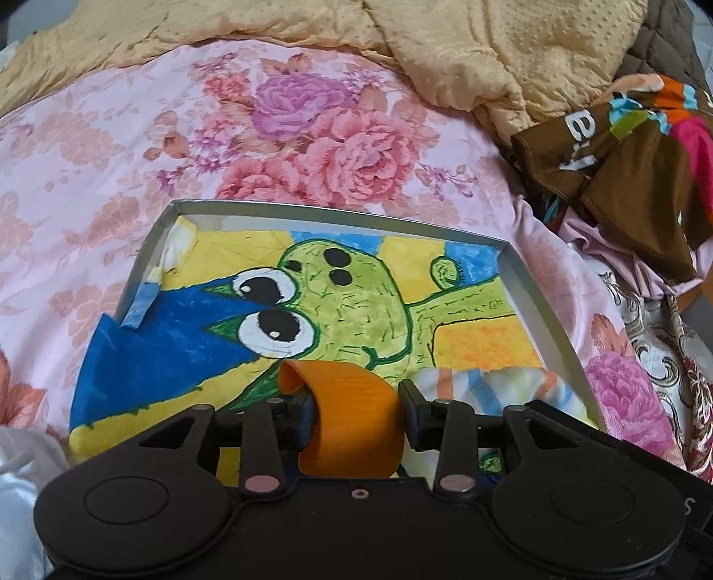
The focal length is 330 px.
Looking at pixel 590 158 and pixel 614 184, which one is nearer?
pixel 614 184

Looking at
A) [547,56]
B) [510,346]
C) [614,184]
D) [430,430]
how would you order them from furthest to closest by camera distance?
1. [547,56]
2. [614,184]
3. [510,346]
4. [430,430]

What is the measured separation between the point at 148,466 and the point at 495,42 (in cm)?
75.0

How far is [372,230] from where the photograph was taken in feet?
1.058

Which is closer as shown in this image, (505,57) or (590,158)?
(590,158)

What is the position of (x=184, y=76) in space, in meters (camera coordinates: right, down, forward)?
(-0.229, -0.301, 0.310)

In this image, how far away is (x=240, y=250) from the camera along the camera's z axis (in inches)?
11.01

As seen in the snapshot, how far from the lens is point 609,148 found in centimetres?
35.7

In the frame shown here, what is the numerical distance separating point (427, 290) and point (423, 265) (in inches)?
1.23

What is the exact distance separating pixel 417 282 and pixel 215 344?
188mm

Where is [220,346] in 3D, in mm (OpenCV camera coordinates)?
(-99, 27, 220)

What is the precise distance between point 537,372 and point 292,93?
41.6cm

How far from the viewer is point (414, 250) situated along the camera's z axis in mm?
331

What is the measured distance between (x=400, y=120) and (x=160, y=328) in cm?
38.8

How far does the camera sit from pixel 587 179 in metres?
0.381

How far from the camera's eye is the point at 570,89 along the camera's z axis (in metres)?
0.376

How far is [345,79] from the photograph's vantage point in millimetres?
389

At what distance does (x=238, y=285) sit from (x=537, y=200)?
447 mm

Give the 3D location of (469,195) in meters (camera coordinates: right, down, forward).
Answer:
(0.142, -0.149, 0.407)

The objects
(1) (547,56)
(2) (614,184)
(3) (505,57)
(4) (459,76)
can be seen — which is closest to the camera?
(2) (614,184)

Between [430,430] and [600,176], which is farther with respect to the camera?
[600,176]

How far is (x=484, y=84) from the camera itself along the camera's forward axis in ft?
1.189

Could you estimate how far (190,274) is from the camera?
0.251 meters
